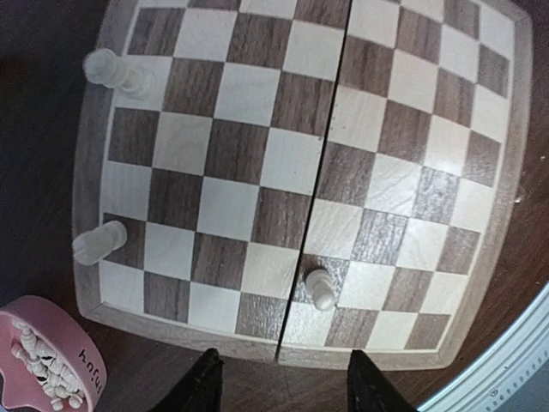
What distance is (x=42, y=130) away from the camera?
6.20 inches

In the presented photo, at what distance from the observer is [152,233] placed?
0.499 feet

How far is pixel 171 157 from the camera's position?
0.471ft

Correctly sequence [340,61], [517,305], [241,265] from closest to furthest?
[340,61], [241,265], [517,305]

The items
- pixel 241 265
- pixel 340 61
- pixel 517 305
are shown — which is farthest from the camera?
pixel 517 305

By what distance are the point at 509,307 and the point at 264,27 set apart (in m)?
0.30

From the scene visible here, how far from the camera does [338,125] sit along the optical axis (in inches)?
5.62

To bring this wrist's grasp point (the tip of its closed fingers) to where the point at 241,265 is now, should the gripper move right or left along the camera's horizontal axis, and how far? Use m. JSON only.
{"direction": "left", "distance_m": 0.024}

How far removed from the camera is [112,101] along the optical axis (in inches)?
5.32

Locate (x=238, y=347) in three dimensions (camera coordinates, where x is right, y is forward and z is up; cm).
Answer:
(-2.8, 16.9, -8.4)

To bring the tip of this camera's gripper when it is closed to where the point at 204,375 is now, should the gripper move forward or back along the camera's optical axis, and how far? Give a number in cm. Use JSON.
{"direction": "back", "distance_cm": 1.9}

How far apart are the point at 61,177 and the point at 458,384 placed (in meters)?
0.40

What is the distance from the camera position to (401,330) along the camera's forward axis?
0.566 ft

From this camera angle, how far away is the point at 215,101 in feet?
0.45

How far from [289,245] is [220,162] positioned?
0.06 metres

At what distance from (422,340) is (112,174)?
22.8 centimetres

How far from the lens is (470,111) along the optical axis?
0.14 m

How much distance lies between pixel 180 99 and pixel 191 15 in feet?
0.16

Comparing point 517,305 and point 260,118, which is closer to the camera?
point 260,118

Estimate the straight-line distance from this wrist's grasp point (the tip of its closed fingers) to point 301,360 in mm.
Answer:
92

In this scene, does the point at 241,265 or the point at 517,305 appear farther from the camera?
the point at 517,305

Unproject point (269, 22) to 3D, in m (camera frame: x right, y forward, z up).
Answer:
(-0.007, 0.130, 0.101)

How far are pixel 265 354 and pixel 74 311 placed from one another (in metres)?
0.16

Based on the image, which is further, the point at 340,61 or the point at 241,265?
the point at 241,265

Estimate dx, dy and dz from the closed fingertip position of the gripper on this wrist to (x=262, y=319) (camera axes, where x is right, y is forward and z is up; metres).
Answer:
(-0.013, 0.072, -0.010)

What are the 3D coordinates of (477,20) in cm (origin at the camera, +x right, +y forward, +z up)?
(12.8, 12.9, 12.7)

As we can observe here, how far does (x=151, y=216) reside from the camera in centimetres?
15.0
